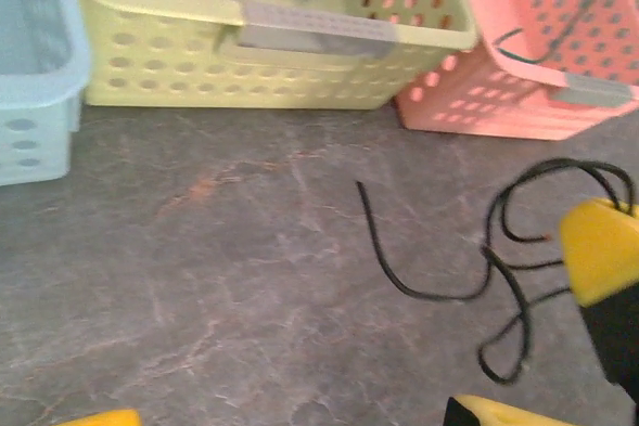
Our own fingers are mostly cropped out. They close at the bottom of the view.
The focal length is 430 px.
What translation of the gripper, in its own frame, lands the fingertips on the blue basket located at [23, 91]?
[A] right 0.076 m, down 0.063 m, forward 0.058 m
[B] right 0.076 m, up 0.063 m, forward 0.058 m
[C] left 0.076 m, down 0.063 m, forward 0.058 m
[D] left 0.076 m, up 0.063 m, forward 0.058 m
D
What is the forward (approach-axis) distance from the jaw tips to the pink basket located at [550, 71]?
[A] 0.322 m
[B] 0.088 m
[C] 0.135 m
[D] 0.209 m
D
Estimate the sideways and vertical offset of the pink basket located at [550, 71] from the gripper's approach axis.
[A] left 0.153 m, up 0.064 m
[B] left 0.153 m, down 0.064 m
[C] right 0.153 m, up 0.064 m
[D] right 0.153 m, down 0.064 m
C
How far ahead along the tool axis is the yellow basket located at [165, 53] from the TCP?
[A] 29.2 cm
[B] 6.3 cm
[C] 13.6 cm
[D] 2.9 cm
C
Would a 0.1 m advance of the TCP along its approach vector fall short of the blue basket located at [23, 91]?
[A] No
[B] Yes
A
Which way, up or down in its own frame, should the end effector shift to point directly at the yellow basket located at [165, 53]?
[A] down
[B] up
B
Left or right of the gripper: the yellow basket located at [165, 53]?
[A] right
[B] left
B
